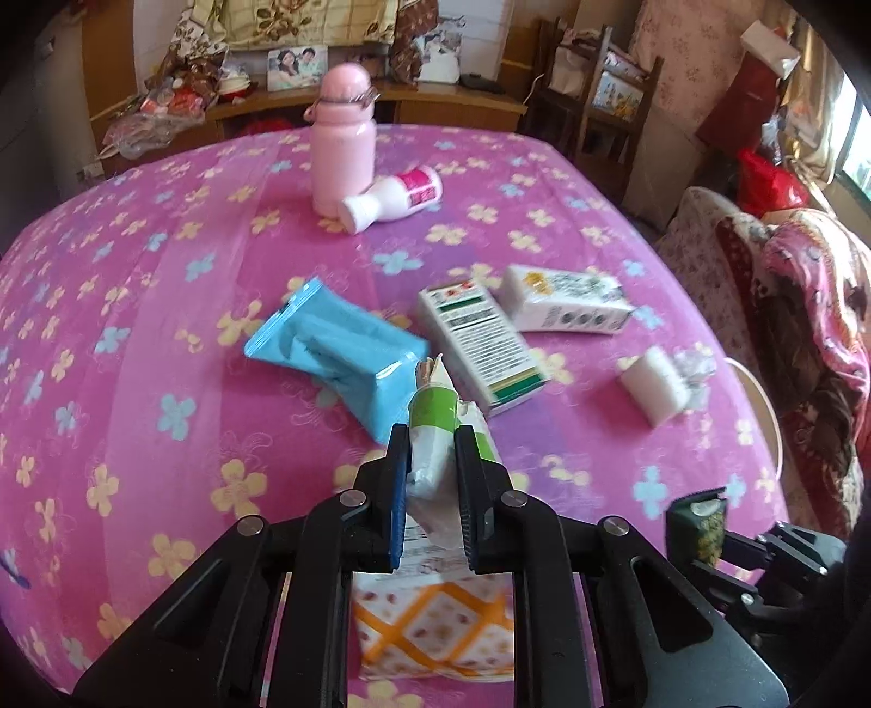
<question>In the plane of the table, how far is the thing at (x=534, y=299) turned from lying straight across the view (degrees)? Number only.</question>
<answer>5</answer>
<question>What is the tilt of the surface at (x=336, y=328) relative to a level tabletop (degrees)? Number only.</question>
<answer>18</answer>
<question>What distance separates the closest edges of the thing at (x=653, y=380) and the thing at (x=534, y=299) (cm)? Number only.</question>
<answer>4</answer>
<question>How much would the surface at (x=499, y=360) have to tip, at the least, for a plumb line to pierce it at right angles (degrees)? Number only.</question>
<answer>1</answer>
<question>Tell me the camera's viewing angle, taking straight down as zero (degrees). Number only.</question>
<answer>36</answer>
